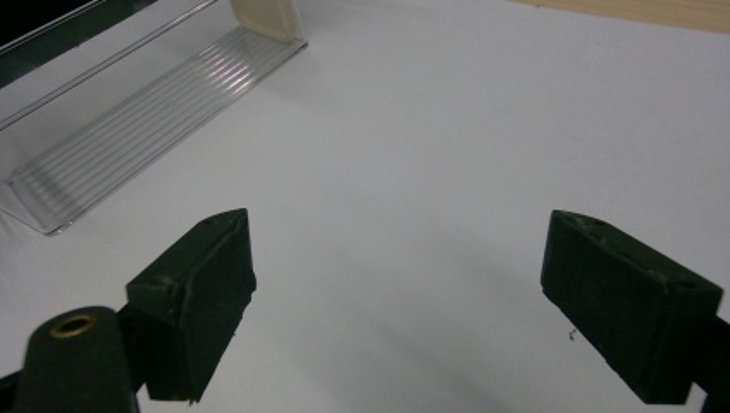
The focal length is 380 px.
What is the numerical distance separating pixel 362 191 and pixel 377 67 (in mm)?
126

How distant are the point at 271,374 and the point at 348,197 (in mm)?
104

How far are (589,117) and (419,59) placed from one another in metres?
0.132

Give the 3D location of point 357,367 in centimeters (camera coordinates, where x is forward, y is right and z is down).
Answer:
(16.7, -0.3, 7.2)

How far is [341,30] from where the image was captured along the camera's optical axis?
0.343 meters

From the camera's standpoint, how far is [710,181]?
19.3 centimetres

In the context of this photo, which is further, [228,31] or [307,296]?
[228,31]

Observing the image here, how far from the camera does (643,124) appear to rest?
22.2 cm

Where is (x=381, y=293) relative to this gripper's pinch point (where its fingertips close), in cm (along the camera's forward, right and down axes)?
(7.4, 0.0, 3.7)

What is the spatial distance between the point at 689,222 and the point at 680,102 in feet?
0.301

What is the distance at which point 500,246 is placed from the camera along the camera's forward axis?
0.191 meters

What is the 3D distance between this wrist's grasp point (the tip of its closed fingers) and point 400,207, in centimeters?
10.3

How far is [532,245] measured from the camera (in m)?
0.188

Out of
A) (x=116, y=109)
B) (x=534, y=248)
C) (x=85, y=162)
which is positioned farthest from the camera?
(x=116, y=109)

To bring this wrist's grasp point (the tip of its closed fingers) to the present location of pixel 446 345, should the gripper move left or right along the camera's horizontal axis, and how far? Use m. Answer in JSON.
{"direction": "right", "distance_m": 0.028}

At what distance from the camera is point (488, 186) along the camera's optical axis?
214mm

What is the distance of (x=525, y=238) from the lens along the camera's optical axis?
191 millimetres

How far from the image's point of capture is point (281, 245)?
21.3 centimetres

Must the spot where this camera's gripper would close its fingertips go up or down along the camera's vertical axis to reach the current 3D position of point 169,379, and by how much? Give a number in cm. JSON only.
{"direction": "down", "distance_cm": 2.5}

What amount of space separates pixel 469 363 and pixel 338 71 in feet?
0.781

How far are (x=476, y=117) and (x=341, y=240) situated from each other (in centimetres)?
12.3

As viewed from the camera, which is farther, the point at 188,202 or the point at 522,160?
the point at 188,202

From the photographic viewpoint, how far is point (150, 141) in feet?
0.942

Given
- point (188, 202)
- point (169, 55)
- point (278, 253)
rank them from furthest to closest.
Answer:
point (169, 55) > point (188, 202) > point (278, 253)

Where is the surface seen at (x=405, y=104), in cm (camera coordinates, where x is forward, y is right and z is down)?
(26.7, 2.9, -7.3)

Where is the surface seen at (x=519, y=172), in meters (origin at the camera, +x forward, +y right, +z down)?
(0.216, 0.090, -0.019)

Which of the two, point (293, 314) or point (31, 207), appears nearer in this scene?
point (293, 314)
